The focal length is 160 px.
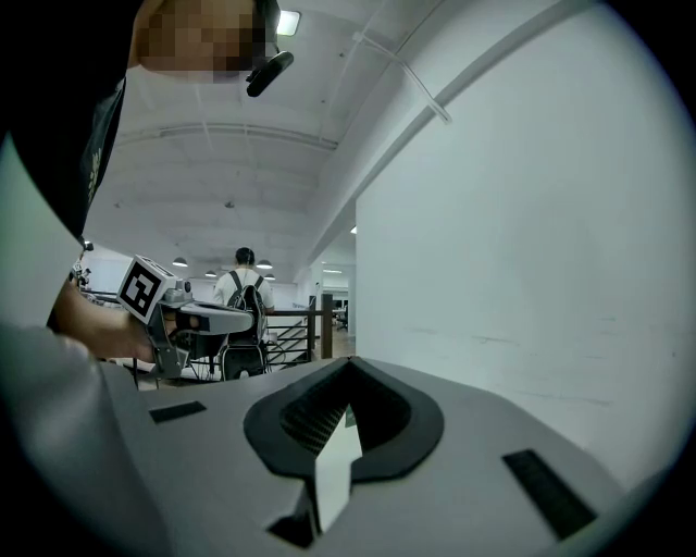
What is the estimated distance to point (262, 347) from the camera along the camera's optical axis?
1.21m

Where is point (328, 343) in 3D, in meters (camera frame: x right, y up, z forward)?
(-0.325, -1.053, 2.421)

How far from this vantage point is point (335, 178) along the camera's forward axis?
81.81 inches

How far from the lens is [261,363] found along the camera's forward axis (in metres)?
1.15

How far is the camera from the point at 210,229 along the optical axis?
445.7 centimetres

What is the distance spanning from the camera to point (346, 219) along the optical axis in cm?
195.9

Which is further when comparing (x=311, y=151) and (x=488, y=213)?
(x=311, y=151)

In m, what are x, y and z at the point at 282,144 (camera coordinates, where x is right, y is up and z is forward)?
(-1.114, 2.159, 2.163)

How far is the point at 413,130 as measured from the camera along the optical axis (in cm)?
75.2

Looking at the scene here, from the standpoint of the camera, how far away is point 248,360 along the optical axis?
1106 millimetres

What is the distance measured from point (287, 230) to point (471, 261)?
5513 mm

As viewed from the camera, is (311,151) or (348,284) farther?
(348,284)

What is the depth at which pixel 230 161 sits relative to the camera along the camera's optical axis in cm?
227.8

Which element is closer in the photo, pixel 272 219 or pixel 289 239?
pixel 272 219

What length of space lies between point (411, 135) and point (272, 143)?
2.48 m

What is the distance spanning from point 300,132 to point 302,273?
11.775 feet

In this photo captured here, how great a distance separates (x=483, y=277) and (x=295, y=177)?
11.932 feet

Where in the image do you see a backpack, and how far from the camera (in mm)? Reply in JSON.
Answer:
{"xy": [241, 288], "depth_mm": 1196}
